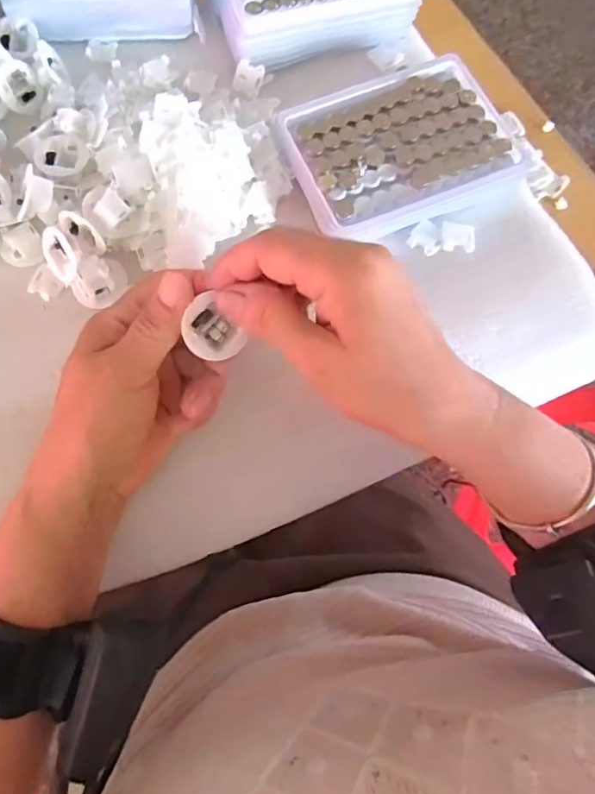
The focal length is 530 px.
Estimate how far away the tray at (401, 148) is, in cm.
33.6
